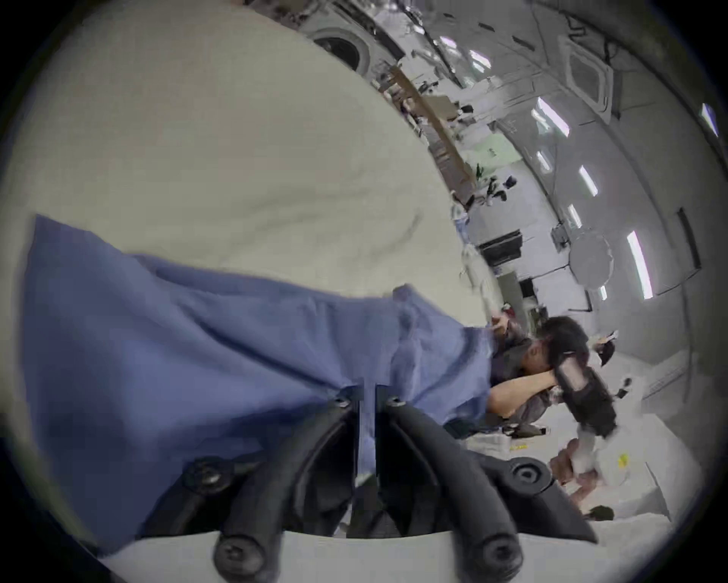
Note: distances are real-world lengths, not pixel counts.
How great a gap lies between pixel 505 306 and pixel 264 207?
358.4 centimetres

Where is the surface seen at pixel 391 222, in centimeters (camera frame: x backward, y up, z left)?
(-28.0, 9.3, -3.6)

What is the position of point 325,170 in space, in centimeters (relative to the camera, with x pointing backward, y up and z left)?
(-19.9, 12.5, 4.0)

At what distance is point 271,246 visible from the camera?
129 mm

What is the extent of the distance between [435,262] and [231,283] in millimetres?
348

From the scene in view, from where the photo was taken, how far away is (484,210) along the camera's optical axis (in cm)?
415.9

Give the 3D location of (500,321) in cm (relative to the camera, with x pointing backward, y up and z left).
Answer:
(-73.6, -11.5, -53.4)

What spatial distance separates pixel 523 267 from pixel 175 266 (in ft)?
23.07

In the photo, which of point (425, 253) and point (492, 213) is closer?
point (425, 253)

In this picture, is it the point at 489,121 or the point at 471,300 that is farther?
the point at 489,121

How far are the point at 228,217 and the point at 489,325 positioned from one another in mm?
776

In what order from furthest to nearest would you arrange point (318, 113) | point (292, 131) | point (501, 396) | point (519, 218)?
point (519, 218) → point (501, 396) → point (318, 113) → point (292, 131)

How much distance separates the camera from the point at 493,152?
3.77 m

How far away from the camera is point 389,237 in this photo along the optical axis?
263 millimetres

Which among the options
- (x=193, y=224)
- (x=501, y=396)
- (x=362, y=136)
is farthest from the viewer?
(x=501, y=396)

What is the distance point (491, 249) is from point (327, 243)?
6445 mm

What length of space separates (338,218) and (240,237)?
3.97 inches

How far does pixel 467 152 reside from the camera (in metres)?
4.16

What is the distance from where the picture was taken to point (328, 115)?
24.6 cm

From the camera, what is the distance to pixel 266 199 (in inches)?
5.25

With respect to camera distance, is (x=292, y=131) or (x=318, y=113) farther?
(x=318, y=113)

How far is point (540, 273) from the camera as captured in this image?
489.4 cm

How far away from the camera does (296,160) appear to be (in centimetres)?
16.7
